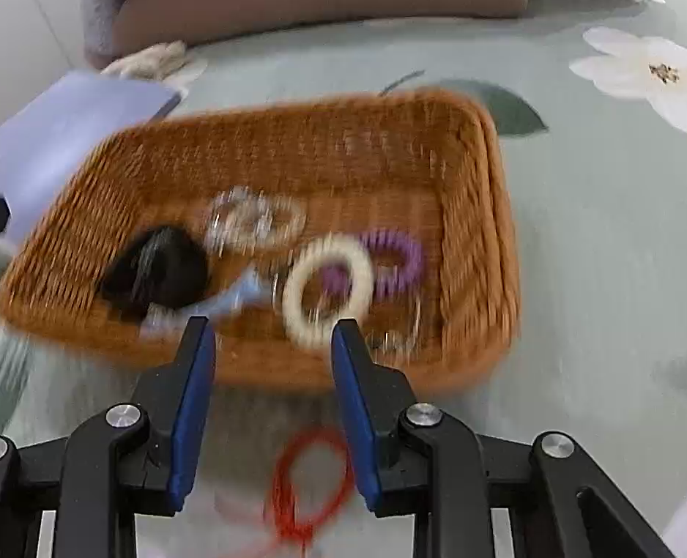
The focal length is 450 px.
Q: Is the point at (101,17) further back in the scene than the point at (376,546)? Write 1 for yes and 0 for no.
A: 1
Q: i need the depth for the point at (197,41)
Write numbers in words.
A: Five hundred forty-six millimetres
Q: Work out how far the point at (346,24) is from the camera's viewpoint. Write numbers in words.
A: Five hundred four millimetres
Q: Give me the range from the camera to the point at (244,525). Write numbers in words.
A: One hundred eighty-six millimetres
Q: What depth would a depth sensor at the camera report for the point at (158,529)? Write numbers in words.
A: One hundred eighty-eight millimetres
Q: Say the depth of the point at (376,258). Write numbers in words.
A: Two hundred forty-nine millimetres
